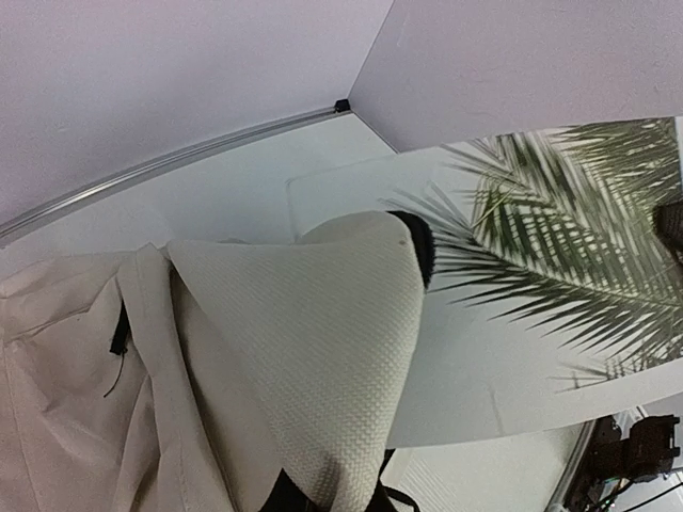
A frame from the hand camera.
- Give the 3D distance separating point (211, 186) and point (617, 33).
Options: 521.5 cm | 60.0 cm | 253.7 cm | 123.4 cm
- 60.0 cm
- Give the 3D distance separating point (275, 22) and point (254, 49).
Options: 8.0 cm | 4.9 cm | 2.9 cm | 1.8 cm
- 4.9 cm
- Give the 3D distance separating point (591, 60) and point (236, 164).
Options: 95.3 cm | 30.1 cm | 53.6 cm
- 53.6 cm
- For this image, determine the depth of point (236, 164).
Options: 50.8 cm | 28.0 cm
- 50.8 cm
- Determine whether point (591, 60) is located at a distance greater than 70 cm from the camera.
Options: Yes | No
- No
